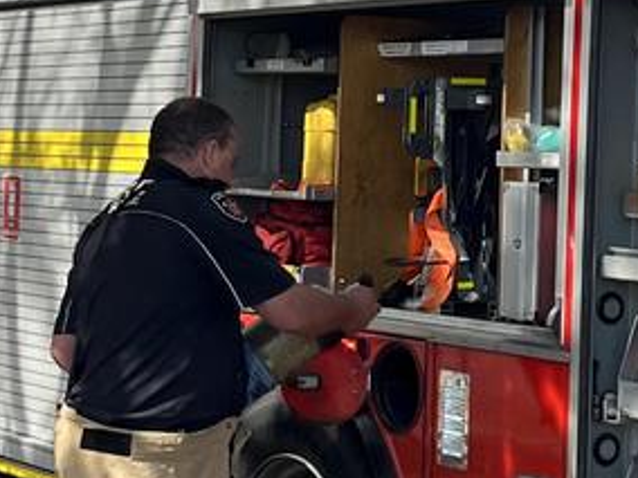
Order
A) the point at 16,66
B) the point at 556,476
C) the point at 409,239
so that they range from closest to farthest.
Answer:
the point at 556,476, the point at 409,239, the point at 16,66

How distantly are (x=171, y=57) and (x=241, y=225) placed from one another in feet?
4.67

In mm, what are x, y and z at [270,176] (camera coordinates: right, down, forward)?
(-158, -205, 6441)

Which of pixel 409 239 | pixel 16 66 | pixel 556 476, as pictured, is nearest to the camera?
pixel 556 476

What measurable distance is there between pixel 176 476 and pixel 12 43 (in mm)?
2804

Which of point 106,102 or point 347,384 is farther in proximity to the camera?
point 106,102

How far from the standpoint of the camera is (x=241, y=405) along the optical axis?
4981 millimetres

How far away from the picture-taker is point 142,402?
4855mm

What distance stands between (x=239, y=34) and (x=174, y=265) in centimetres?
149

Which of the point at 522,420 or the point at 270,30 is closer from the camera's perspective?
the point at 522,420

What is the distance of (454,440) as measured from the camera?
514 centimetres

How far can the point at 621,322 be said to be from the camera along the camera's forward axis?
4829 mm

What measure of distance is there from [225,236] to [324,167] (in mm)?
1136

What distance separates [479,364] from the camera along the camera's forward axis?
16.6 feet

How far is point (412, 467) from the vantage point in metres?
5.30

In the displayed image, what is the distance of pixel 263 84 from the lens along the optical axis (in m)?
6.34

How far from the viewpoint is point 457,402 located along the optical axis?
514 cm

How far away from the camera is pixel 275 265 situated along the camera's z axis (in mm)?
4909

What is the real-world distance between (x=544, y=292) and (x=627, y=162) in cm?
46

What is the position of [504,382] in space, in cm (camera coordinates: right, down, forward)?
(47, 36, 498)

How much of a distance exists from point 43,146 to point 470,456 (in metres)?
2.50

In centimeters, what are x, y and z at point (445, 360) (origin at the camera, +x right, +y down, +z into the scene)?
(33, 32, 519)
